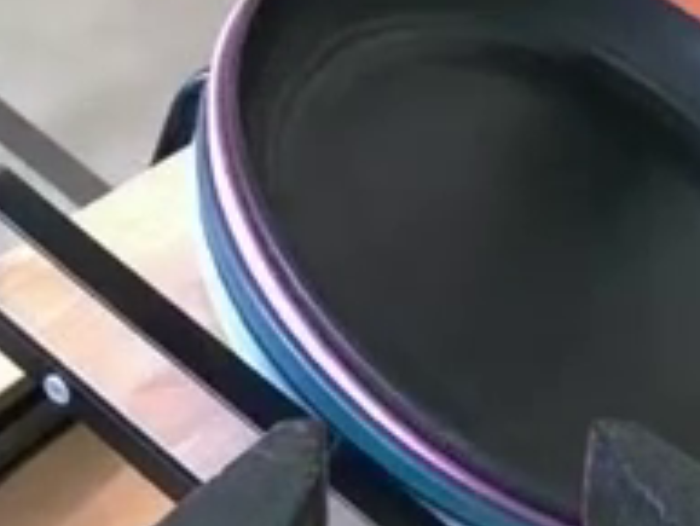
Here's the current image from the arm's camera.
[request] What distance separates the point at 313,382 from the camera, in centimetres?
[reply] About 23.1 cm from the camera.
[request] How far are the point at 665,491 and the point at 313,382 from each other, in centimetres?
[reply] Estimated: 14.7 cm.
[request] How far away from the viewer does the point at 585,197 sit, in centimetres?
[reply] That's 32.0 cm.
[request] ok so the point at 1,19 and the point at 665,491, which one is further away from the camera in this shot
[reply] I'd go with the point at 1,19.
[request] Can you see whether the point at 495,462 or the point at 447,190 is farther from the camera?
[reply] The point at 447,190, I'd say.
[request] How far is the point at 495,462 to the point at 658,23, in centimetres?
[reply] Looks like 18.4 cm.
